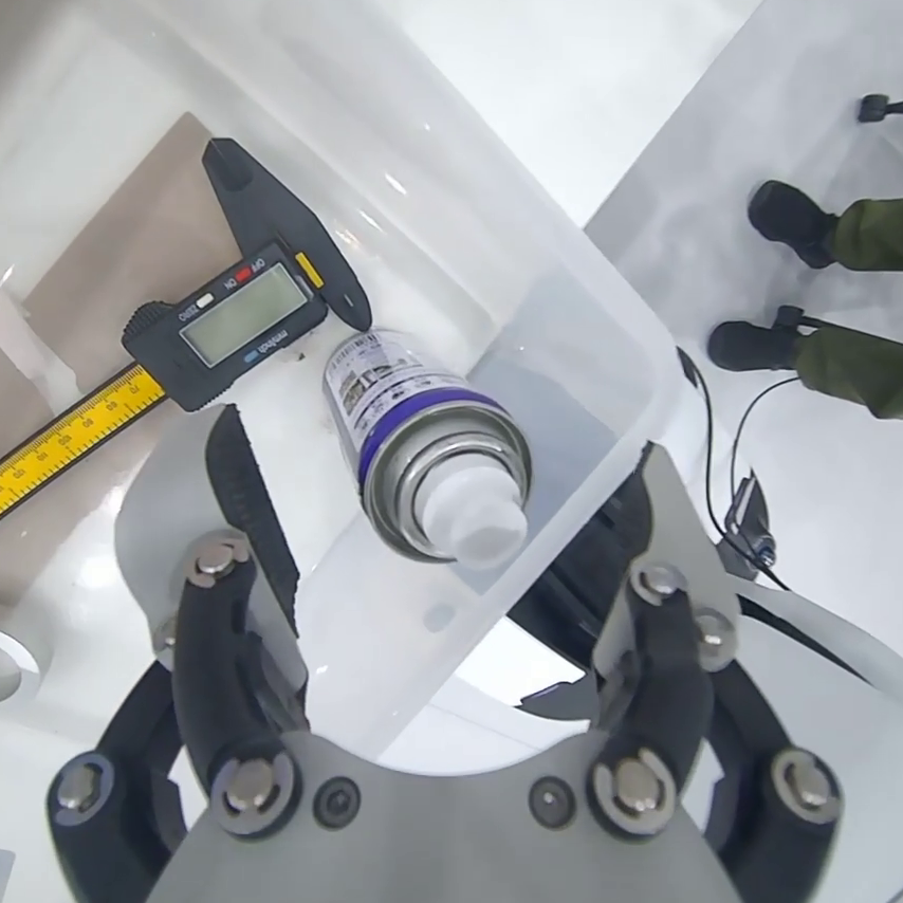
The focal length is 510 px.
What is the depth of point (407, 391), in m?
0.127
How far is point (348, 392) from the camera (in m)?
0.151
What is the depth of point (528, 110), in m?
0.185
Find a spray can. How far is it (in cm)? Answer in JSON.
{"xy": [439, 458], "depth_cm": 11.0}
